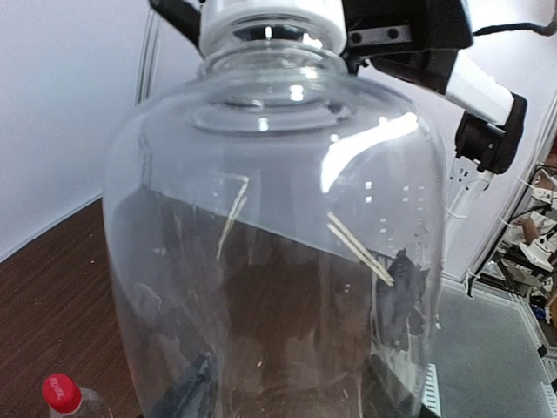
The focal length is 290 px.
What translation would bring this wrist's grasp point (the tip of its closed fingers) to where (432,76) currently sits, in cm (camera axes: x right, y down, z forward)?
(12.6, -17.6, 12.0)

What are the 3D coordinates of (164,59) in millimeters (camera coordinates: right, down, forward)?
(-325, -421, 659)

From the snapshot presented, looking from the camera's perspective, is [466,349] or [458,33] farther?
[466,349]

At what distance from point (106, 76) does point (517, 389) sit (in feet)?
3.769

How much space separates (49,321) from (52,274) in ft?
0.355

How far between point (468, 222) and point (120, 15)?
38.97 inches

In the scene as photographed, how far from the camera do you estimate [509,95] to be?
29.6cm

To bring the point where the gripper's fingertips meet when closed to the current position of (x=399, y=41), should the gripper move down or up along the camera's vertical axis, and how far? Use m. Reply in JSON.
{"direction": "up", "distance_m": 0.143}

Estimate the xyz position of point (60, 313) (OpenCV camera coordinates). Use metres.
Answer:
(-0.356, 0.152, 0.352)

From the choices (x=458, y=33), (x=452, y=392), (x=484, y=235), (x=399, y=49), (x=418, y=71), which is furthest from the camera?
(x=484, y=235)

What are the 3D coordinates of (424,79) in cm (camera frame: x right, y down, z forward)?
(12.2, -12.2, 22.0)

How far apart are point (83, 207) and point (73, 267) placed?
0.705 feet

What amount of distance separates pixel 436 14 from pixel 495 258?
1089 mm

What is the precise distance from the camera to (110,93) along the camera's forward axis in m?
0.590

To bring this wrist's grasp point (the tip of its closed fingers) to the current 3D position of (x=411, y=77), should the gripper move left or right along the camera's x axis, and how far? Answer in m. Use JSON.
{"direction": "right", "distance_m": 0.112}

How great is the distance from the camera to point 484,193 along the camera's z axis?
603 millimetres

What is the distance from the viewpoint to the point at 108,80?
56.1 centimetres

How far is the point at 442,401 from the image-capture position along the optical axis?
0.383 meters

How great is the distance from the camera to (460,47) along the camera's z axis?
100 mm

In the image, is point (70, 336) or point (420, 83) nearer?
point (420, 83)

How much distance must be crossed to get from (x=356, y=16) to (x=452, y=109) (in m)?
0.563

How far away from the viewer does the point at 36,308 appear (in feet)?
1.112

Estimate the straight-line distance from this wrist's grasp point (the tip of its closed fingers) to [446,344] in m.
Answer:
0.565

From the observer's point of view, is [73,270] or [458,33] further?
[73,270]

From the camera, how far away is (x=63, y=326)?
0.338 metres

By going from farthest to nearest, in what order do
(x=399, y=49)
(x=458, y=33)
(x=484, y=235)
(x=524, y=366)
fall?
(x=484, y=235), (x=524, y=366), (x=399, y=49), (x=458, y=33)

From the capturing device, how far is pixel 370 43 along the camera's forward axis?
5.12 inches
